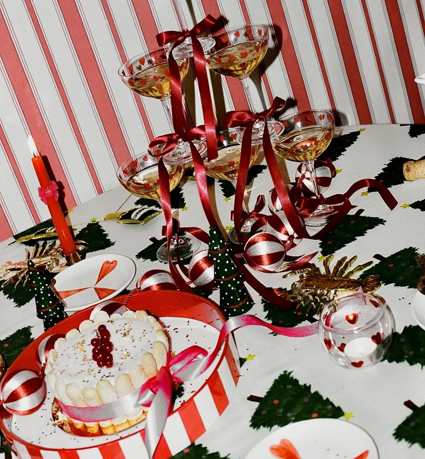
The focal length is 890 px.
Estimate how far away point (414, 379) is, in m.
0.948
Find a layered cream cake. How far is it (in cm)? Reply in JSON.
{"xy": [113, 377], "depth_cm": 98.1}
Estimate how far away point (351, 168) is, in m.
1.393
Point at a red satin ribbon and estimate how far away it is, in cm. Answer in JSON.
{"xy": [246, 149], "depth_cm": 119.5}
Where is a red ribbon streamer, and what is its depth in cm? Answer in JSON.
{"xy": [200, 81], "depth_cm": 123.4}
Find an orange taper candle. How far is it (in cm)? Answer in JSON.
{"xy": [52, 202], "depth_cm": 136.1}
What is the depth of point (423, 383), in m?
0.940
